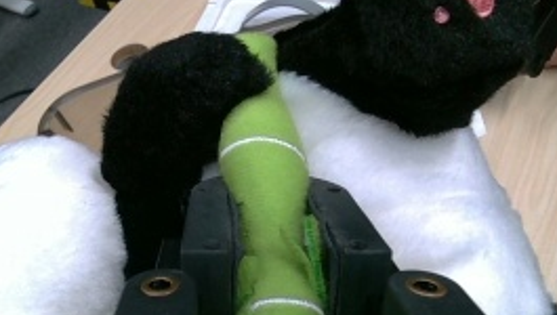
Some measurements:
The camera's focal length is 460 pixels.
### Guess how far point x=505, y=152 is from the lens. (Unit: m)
Point x=505, y=152 sits about 0.435 m away.

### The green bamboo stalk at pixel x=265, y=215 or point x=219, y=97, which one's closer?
The closer one is the green bamboo stalk at pixel x=265, y=215.

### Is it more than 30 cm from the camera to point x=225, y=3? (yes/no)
Yes

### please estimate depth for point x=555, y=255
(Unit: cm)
Estimated at 37.3 cm.

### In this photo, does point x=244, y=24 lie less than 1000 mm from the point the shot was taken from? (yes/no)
Yes

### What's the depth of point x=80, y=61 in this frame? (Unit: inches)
Close to 22.1 in.

